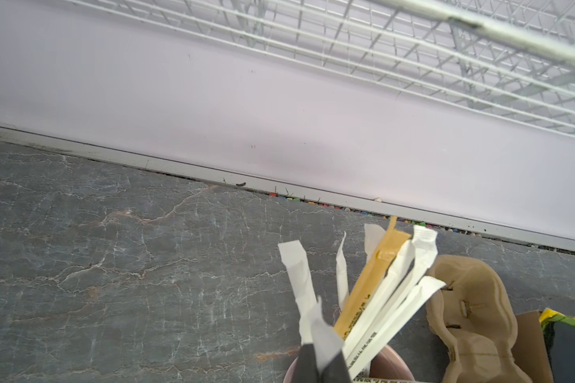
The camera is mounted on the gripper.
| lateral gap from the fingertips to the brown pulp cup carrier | right 201mm |
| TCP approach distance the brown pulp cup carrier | 186mm |
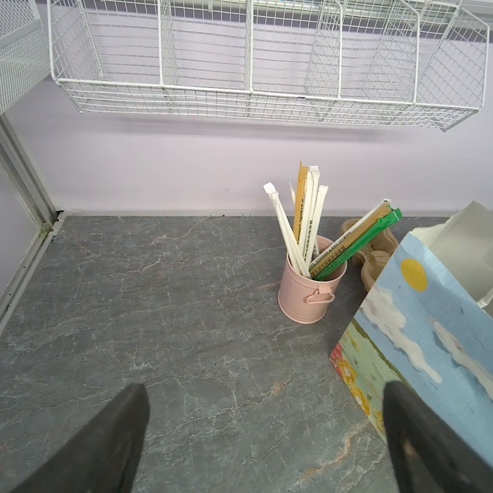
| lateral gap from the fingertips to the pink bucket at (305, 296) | right 76mm |
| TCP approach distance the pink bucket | 289mm |
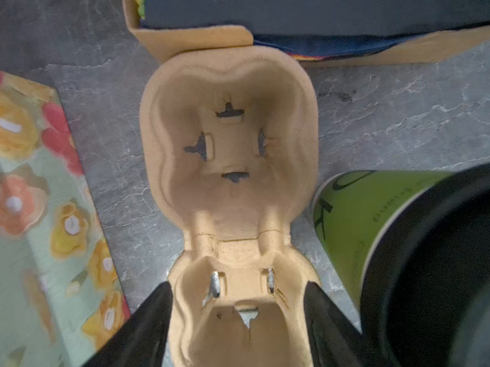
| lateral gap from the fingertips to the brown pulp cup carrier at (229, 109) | left 4mm |
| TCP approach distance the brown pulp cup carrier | 98mm |
